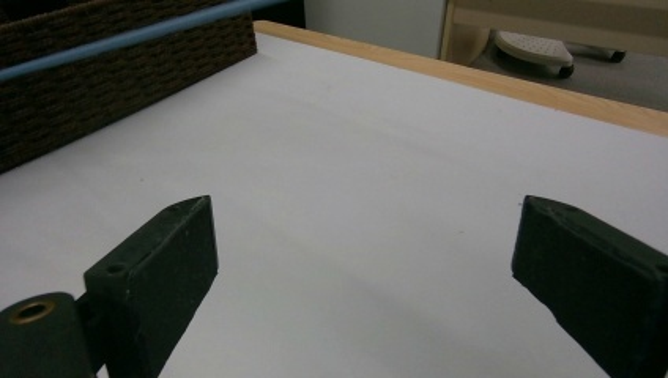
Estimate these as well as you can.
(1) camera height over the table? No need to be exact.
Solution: 0.21 metres
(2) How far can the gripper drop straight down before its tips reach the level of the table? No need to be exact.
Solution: 0.13 metres
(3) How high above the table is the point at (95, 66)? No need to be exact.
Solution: 0.07 metres
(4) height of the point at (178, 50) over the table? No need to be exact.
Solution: 0.05 metres
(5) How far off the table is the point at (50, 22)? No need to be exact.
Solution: 0.12 metres
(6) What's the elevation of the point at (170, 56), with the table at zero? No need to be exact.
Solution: 0.05 metres
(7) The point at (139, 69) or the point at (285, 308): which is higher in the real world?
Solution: the point at (139, 69)
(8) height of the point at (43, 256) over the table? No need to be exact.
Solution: 0.00 metres
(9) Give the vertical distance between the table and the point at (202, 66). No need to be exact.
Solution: 0.02 metres
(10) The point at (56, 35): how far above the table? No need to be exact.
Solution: 0.11 metres
